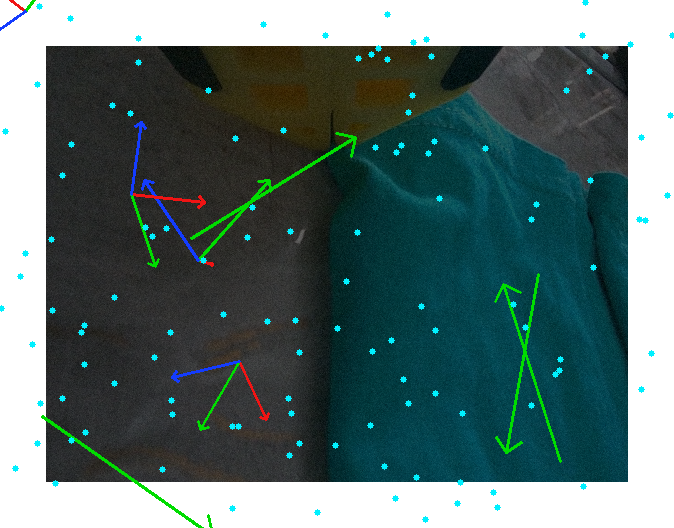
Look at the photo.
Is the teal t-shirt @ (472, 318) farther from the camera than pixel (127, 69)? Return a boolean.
true

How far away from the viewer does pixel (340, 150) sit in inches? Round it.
around 4 inches

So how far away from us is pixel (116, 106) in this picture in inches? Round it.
around 3 inches

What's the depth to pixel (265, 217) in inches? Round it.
around 3 inches

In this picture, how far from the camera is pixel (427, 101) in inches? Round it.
around 3 inches

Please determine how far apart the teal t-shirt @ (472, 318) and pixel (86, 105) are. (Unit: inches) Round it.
around 4 inches

